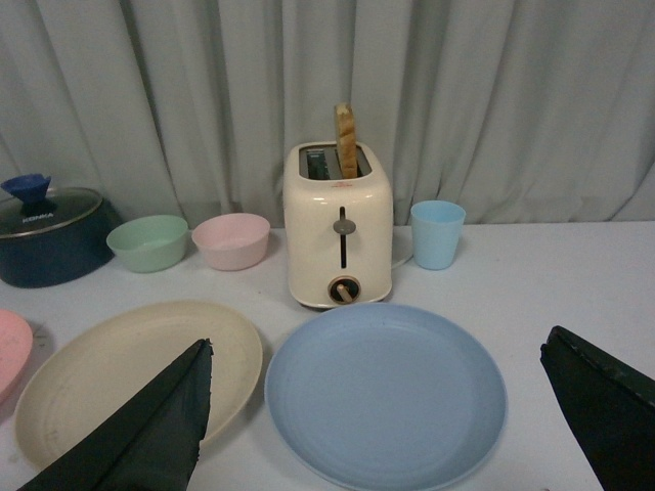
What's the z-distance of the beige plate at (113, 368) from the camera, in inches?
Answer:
I'd estimate 17.3 in.
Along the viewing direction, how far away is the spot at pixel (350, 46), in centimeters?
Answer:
Depth: 55.6 cm.
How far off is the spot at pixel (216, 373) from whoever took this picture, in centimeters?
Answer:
Depth: 42.8 cm.
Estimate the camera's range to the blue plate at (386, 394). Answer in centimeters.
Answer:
About 40.3 cm from the camera.
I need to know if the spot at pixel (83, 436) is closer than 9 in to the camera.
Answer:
No
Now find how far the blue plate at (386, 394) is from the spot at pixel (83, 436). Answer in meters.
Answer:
Best guess: 0.284 m.
